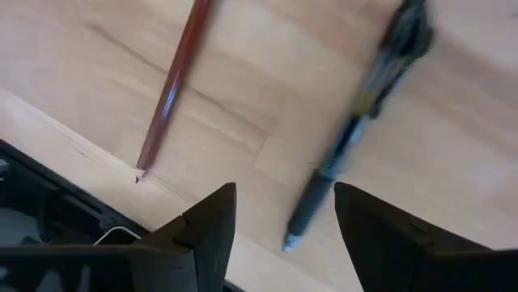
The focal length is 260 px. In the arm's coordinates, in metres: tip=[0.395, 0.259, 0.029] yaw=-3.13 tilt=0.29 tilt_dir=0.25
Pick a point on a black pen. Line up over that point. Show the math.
Black pen: pixel (348, 138)
Spot straight below the gripper: (295, 166)
Gap right in the picture ~ 0.022 m
Gap up in the picture ~ 0.017 m
Picture right, in the arm's axes = (cos(yaw), sin(yaw)) = (cos(-3.13), sin(-3.13)) = (-1.000, -0.012)
Picture up, in the arm's axes = (-sin(yaw), cos(yaw)) = (0.012, -1.000)
Move = gap right * picture right + gap up * picture up = 0.022 * (-1.000, -0.012) + 0.017 * (0.012, -1.000) = (-0.022, -0.017) m
New position = tip + move = (0.395, 0.259) + (-0.022, -0.017) = (0.373, 0.242) m
Distance to move = sqrt((-0.022)**2 + (-0.017)**2) = 0.028 m
Already lined up (within 0.02 m)? 0.028 >= 0.02, so no
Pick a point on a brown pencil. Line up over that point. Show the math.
Brown pencil: pixel (171, 89)
Spot straight below the gripper: (295, 166)
Gap right in the picture ~ -0.064 m
Gap up in the picture ~ 0.034 m
Picture right, in the arm's axes = (cos(yaw), sin(yaw)) = (cos(-3.13), sin(-3.13)) = (-1.000, -0.012)
Picture up, in the arm's axes = (-sin(yaw), cos(yaw)) = (0.012, -1.000)
Move = gap right * picture right + gap up * picture up = -0.064 * (-1.000, -0.012) + 0.034 * (0.012, -1.000) = (0.064, -0.033) m
New position = tip + move = (0.395, 0.259) + (0.064, -0.033) = (0.459, 0.226) m
Distance to move = sqrt(0.064**2 + (-0.033)**2) = 0.072 m
Already lined up (within 0.02 m)? 0.072 >= 0.02, so no
